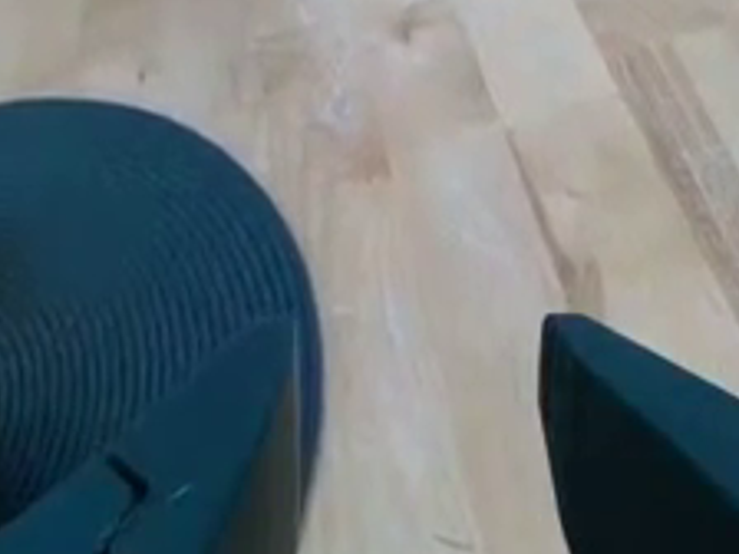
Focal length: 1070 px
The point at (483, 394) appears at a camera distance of 13.4 inches.
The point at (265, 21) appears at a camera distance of 19.4 inches.
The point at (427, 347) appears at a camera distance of 14.1 inches.
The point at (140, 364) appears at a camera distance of 15.0 inches.
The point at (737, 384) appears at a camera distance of 12.7 inches.
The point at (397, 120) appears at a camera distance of 16.9 inches.
